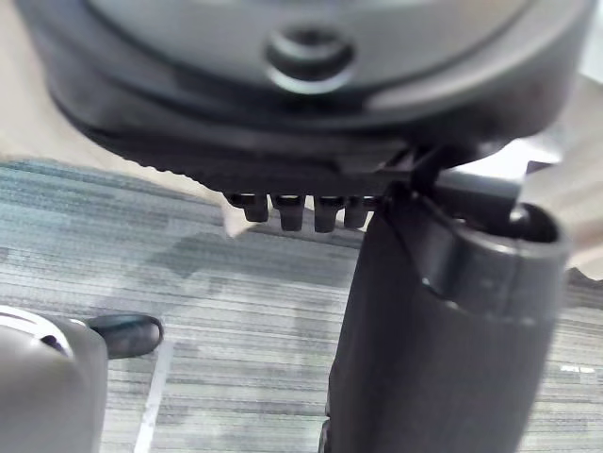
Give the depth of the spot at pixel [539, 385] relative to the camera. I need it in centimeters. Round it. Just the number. 5
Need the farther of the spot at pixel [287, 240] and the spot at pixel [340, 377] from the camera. spot at pixel [287, 240]
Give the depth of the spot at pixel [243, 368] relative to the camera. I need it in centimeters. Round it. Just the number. 58
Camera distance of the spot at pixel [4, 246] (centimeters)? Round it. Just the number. 52
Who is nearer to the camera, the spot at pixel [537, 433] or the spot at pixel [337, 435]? spot at pixel [337, 435]
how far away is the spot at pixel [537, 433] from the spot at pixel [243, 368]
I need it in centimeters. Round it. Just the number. 77
